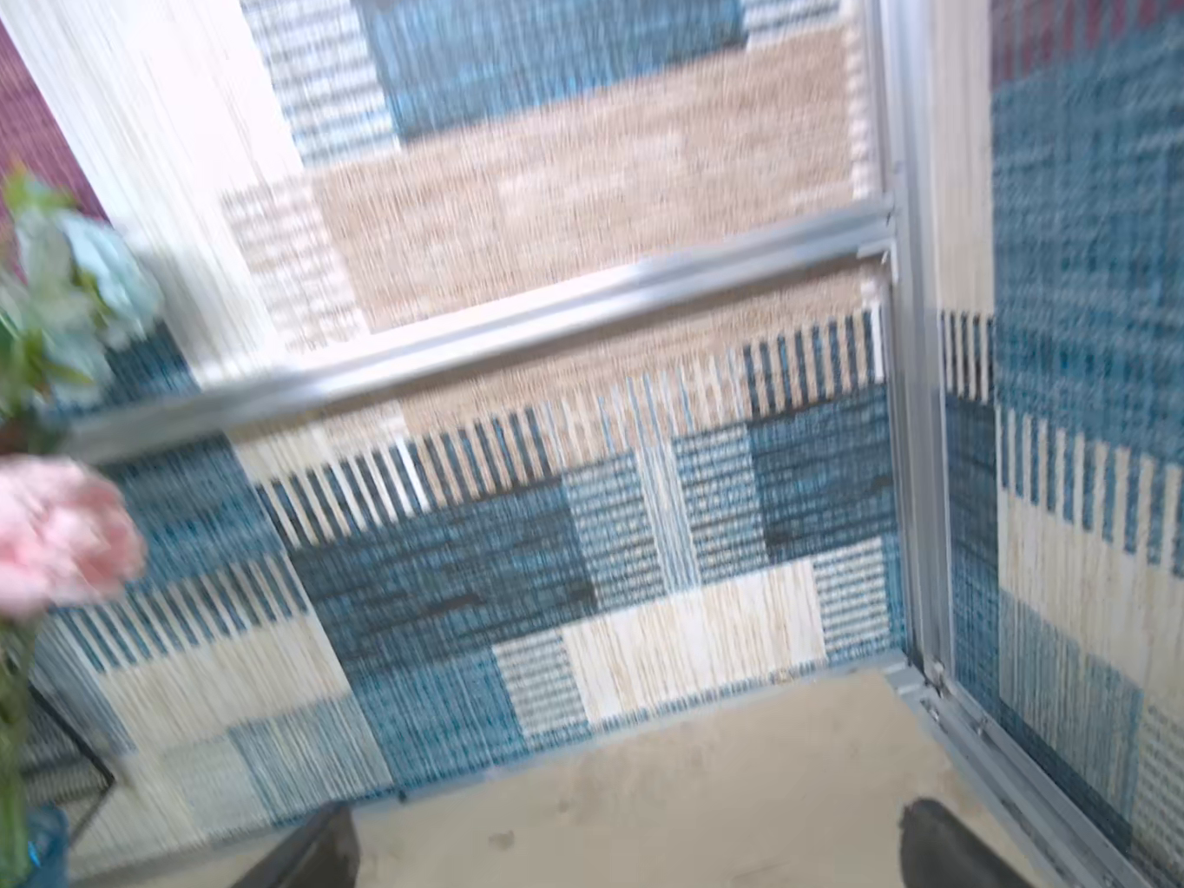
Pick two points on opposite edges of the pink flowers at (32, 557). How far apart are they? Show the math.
Real span ≈ 6.6 cm
Edges: (11, 460), (45, 610)
Span in the image = √((45 - 11)² + (610 - 460)²) = 154 px
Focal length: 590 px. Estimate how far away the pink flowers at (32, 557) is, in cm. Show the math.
Distance = focal length · real span / span in the image = 590 · 6.6 / 154 = 25.3 cm
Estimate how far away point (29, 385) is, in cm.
35.0
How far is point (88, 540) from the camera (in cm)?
26.7
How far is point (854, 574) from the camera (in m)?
0.584
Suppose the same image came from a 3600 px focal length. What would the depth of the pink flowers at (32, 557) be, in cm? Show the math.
Distance = focal length · real span / span in the image = 3600 · 6.6 / 154 = 154.3 cm
